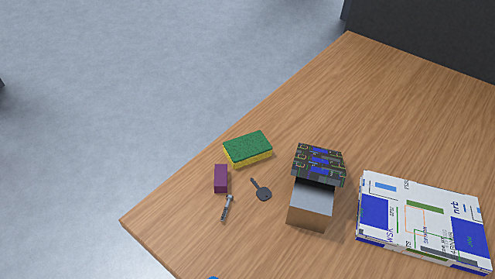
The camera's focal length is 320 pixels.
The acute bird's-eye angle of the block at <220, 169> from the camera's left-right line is 88°.
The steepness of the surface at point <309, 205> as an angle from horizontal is 1°.
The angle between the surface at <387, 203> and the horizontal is 0°.
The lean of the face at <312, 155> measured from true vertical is 56°.
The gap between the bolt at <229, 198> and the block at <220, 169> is 1.0cm.
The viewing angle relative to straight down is 42°.
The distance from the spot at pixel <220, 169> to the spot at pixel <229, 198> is 6.1cm.
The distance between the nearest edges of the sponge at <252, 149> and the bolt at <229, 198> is 6.6cm.
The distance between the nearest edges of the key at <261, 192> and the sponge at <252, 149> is 3.2cm.
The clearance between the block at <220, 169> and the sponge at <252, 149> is 1.2cm.
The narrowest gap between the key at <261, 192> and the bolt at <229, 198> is 4.3cm.
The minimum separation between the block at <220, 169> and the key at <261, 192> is 4.5cm.
